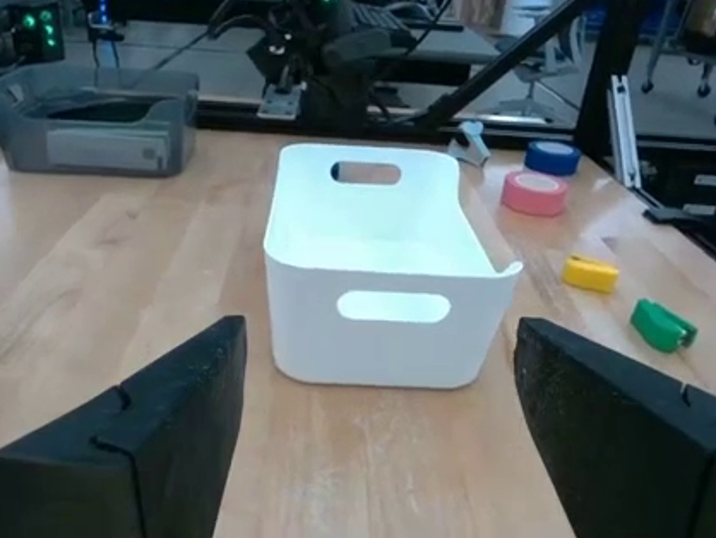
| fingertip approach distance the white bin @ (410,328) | 16.6 cm |
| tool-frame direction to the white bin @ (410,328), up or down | Down |
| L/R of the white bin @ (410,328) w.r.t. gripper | Right |
